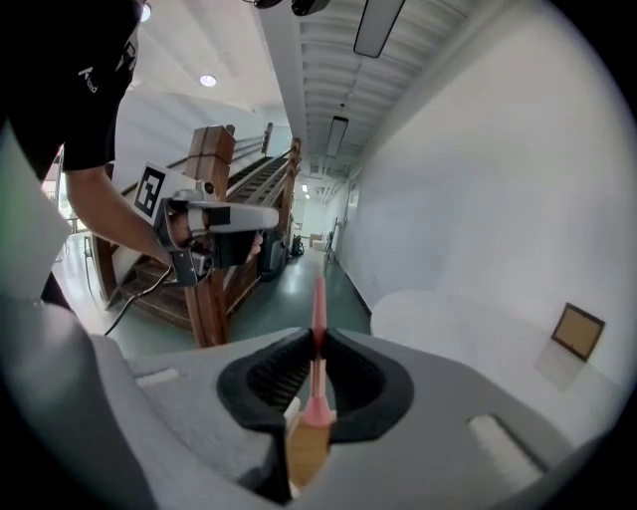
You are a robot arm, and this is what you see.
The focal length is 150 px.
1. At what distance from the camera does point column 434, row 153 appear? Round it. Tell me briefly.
0.83 m or so.
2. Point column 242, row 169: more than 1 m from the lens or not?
yep
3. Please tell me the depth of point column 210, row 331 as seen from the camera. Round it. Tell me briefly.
Depth: 0.70 m.
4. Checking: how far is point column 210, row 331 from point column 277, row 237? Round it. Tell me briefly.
Looks like 1.58 m.
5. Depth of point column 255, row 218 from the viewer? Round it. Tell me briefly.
0.15 m, roughly.
